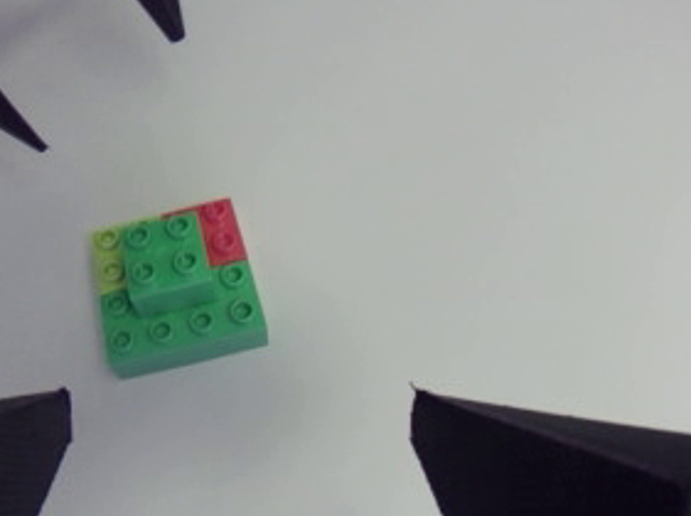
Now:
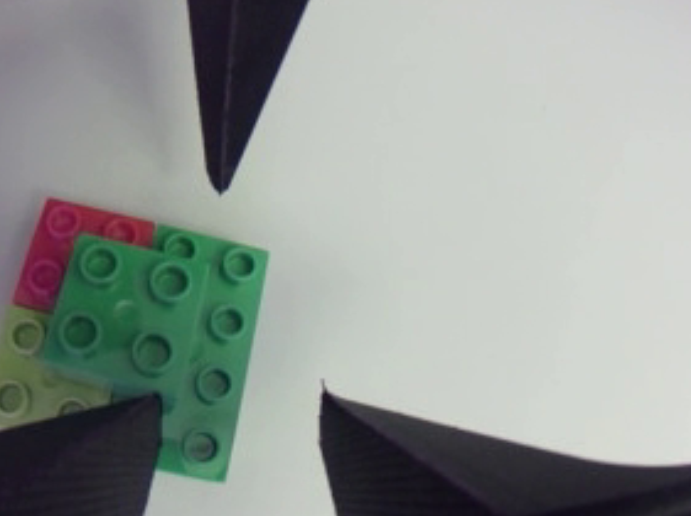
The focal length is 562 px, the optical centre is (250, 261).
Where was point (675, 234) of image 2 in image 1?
[594, 98]
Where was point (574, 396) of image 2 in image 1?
[528, 228]
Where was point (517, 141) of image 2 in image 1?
[434, 76]
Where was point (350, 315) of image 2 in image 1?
[339, 216]
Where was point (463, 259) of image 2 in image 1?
[410, 162]
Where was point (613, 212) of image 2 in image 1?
[529, 99]
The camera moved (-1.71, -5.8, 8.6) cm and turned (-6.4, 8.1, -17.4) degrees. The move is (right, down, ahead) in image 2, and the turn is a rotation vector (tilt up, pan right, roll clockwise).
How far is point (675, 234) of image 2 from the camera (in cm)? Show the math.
In image 1: (594, 98)
Lens distortion: too large to triangulate
Depth by eye ~ 22.2 cm
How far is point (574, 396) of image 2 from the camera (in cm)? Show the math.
In image 1: (528, 228)
Lens distortion: too large to triangulate
Depth by eye ~ 17.6 cm
